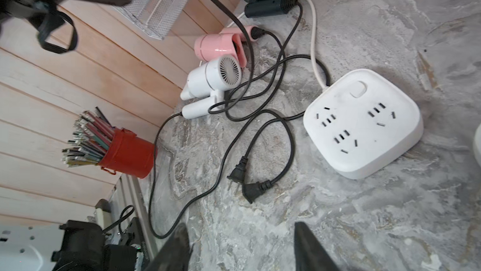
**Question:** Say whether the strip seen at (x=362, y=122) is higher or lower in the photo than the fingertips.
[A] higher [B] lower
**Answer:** [A] higher

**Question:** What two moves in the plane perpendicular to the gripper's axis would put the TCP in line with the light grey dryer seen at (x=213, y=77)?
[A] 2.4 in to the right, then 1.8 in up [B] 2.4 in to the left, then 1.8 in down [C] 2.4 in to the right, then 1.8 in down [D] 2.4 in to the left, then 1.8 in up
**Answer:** [B] 2.4 in to the left, then 1.8 in down

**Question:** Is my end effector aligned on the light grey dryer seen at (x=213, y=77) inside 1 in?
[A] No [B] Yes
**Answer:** [A] No

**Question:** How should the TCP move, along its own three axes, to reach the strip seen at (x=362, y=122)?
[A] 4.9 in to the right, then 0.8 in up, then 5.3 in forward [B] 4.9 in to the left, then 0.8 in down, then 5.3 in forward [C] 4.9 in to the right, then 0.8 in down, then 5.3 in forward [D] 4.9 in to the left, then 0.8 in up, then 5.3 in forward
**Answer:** [C] 4.9 in to the right, then 0.8 in down, then 5.3 in forward

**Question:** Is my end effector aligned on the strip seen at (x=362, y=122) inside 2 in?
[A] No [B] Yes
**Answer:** [A] No

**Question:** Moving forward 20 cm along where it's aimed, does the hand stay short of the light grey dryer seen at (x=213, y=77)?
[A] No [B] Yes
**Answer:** [B] Yes

